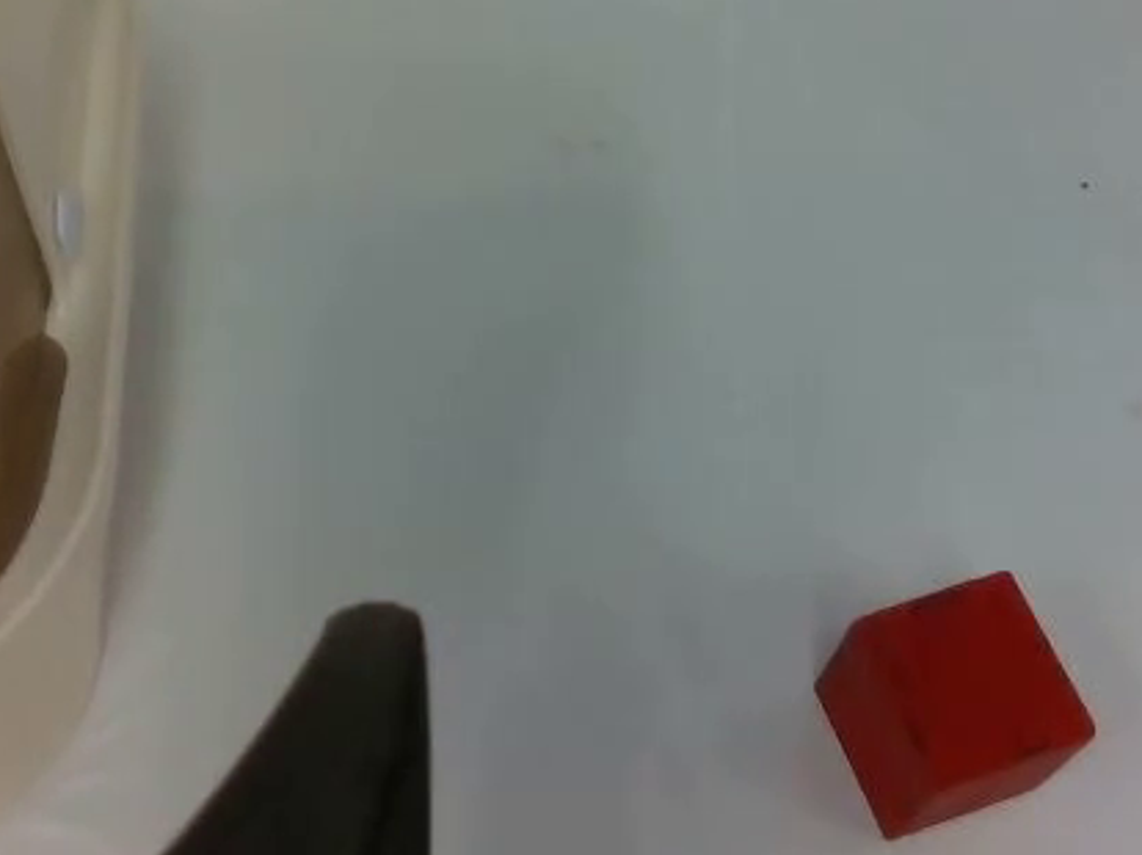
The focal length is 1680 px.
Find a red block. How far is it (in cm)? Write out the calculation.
Pixel: (953, 701)
Endpoints: (845, 751), (1055, 652)
Apparent span = √((1055 − 845)² + (751 − 652)²) = 232 px
True span ≈ 6.7 cm
Distance = focal length × true span ÷ apparent span = 1680 × 6.7 ÷ 232 = 48.5 cm
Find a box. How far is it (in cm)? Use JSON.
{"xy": [92, 384], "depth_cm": 39.0}
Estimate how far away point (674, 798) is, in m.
0.48
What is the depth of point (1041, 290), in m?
0.60
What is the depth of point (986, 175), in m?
0.63
